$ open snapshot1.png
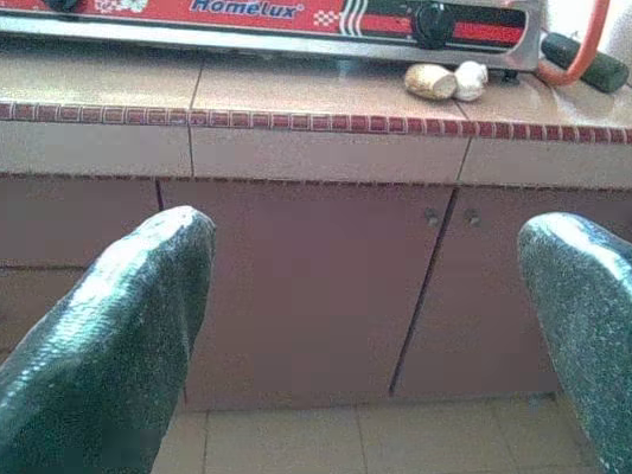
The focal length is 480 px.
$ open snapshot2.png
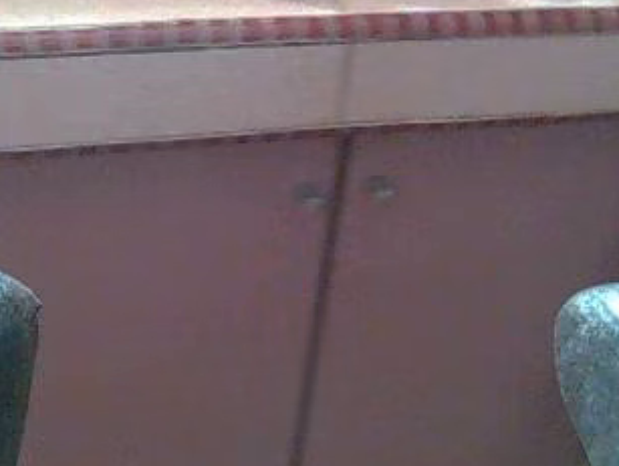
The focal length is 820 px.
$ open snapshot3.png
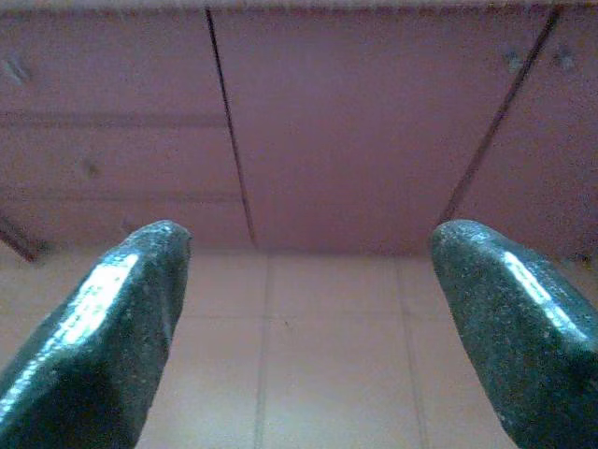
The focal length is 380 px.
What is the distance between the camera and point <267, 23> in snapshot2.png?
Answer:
Approximately 49.8 centimetres.
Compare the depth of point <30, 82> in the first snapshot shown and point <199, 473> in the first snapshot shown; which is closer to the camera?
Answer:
Point <30, 82> in the first snapshot shown.
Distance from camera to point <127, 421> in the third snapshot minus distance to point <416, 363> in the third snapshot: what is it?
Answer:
Approximately -67.2 centimetres.
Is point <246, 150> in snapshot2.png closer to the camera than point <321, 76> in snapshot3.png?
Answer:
No.
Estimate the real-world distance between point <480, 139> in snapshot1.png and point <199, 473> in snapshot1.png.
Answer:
Approximately 73.7 centimetres.
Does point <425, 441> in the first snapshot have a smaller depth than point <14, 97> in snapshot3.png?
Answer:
No.
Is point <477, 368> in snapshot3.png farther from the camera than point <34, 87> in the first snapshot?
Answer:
No.
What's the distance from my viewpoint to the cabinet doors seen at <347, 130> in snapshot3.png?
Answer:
Approximately 52.5 centimetres.
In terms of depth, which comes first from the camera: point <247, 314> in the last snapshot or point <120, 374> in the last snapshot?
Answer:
Point <120, 374> in the last snapshot.
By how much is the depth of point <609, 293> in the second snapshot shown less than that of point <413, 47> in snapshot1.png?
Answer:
45.1 centimetres.
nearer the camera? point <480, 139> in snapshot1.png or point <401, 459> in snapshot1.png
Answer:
Point <480, 139> in snapshot1.png.
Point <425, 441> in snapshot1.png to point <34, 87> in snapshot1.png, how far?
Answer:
Approximately 84.9 centimetres.
